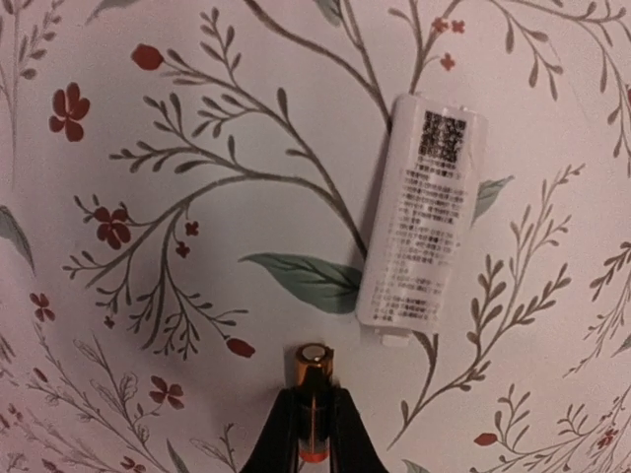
How much farther than the point at (395, 52) is the point at (412, 350) from the camera? Tell me briefly.
Roughly 0.020 m farther from the camera.
Which is further off, the point at (121, 113) or the point at (138, 369)? Tell me briefly.
The point at (138, 369) is further.
Find the distance between the point at (571, 125) and the point at (412, 350). Tell me briefly.
0.080 m
Please tell me the depth of the point at (94, 107) as seen from the camera. Tell me briefly.
It's about 0.074 m away.
The point at (571, 125) is how far from the camera? Tell me briefly.
Depth: 0.072 m.
Please estimate how far the point at (121, 113) lies from the point at (94, 107). Tell me briefly.
0.010 m
Not the pixel distance, the real one: how far is the point at (398, 333) from the point at (395, 52)? Tell me briefly.
Best guess: 0.071 m.
Can you tell how far the point at (398, 333) is from the camera? Tell me briefly.
It's 0.086 m away.
